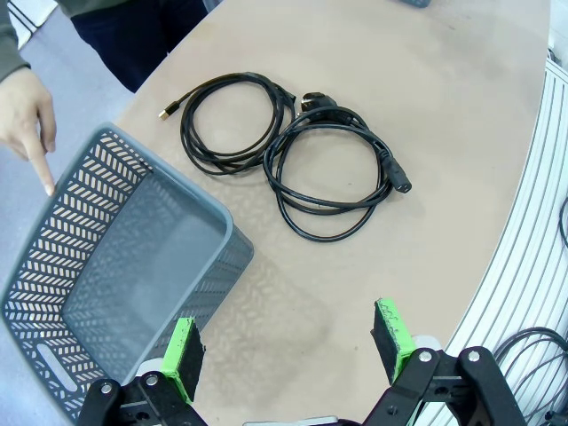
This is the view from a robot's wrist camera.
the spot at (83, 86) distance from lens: 157.1 cm
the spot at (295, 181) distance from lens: 40.4 cm
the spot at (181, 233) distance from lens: 40.8 cm
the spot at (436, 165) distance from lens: 38.1 cm
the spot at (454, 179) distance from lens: 37.3 cm
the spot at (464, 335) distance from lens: 32.8 cm
